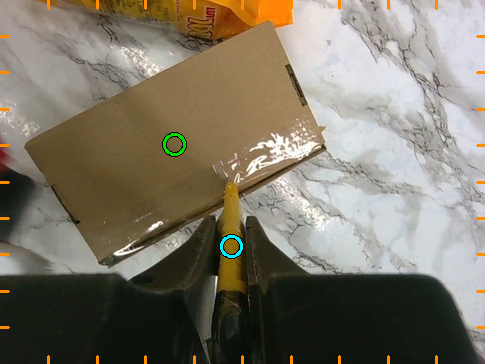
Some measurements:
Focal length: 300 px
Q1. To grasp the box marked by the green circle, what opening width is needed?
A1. 9.6 cm

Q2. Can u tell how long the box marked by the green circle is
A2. 17.6 cm

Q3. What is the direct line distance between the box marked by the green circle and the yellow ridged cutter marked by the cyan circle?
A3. 10.7 cm

